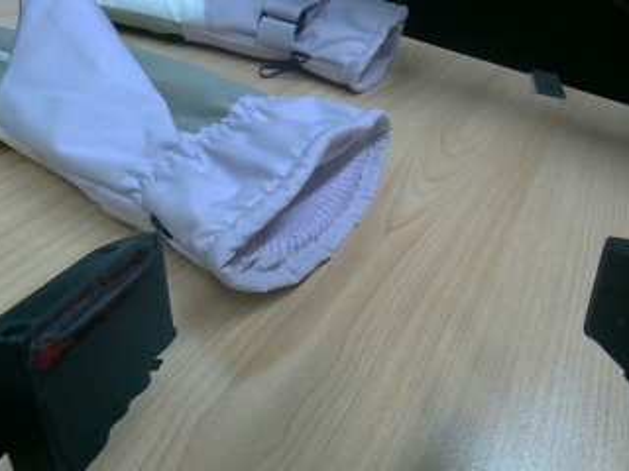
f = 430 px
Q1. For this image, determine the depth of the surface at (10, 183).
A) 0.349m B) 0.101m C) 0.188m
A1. C) 0.188m

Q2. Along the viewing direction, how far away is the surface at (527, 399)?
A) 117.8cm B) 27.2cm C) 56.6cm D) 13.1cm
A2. D) 13.1cm

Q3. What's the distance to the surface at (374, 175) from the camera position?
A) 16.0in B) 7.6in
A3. B) 7.6in

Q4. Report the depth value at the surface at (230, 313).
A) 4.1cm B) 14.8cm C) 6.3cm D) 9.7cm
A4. B) 14.8cm

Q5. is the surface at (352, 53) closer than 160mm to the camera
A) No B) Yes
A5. A) No

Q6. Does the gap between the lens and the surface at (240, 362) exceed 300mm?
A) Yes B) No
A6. B) No

